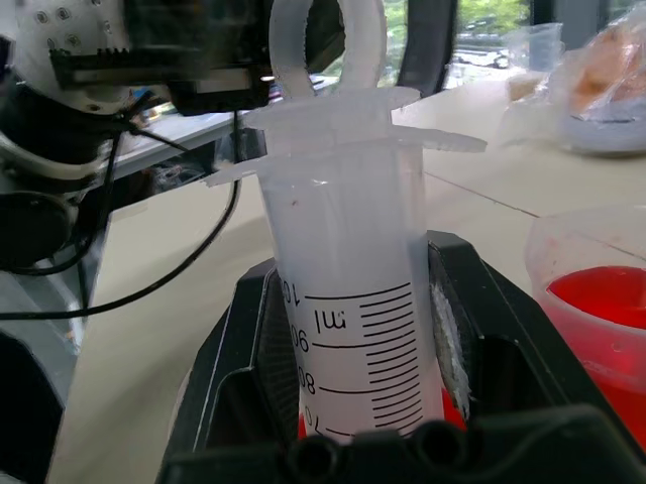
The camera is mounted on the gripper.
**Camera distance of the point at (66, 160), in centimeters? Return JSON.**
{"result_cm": 24.1}

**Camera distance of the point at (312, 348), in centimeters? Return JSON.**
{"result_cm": 8.0}

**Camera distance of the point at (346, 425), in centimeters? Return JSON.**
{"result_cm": 8.4}

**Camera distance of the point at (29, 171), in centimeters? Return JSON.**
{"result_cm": 24.0}

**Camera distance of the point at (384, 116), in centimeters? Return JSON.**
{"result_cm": 7.3}

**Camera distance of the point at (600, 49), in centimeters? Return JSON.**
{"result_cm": 41.8}

